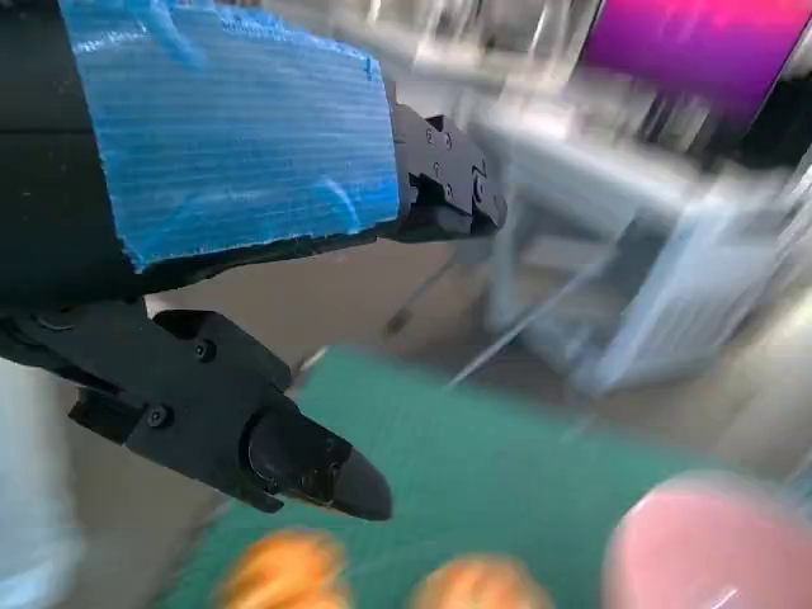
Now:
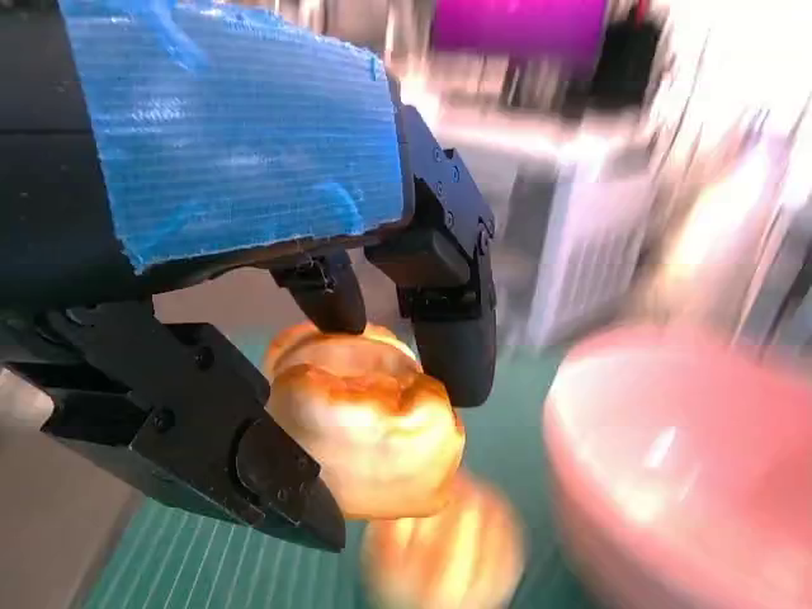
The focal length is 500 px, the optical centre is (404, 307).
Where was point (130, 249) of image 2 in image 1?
on the gripper
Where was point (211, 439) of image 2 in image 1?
on the gripper
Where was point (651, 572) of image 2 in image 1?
out of view
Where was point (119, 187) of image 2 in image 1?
on the gripper
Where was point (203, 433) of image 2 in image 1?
on the gripper
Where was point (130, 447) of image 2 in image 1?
on the gripper
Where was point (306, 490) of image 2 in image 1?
on the gripper
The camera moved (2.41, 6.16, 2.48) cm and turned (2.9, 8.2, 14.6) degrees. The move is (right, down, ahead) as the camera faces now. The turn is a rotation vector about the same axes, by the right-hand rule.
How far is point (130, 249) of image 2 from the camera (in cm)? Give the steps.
In image 1: it moves with the camera, so can't triangulate
Depth by eye ~ 5.4 cm
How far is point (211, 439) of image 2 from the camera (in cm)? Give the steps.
In image 1: it moves with the camera, so can't triangulate
Depth by eye ~ 8.1 cm
